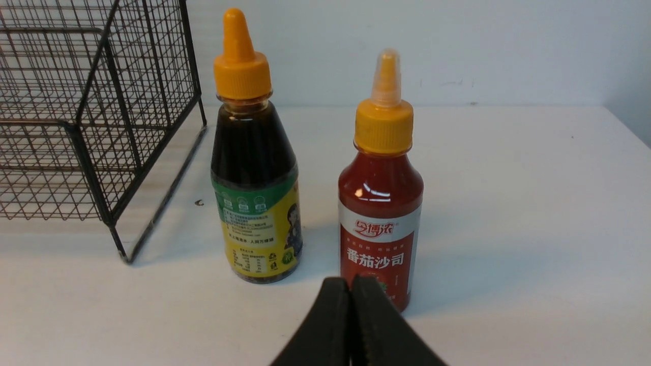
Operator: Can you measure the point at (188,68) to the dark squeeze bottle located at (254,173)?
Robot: ~28.8 centimeters
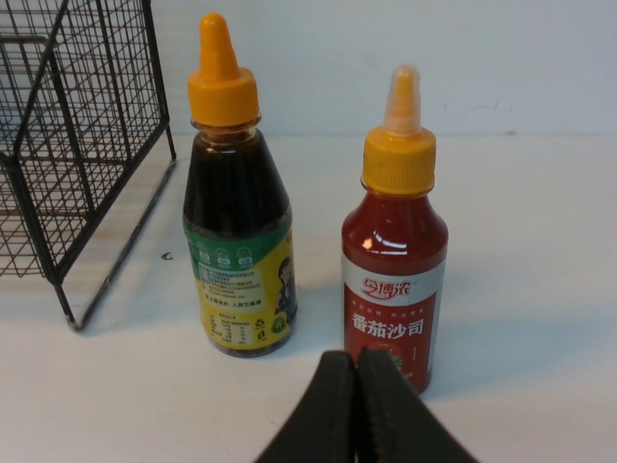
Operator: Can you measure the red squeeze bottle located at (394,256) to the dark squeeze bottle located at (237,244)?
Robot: ~8.3 centimeters
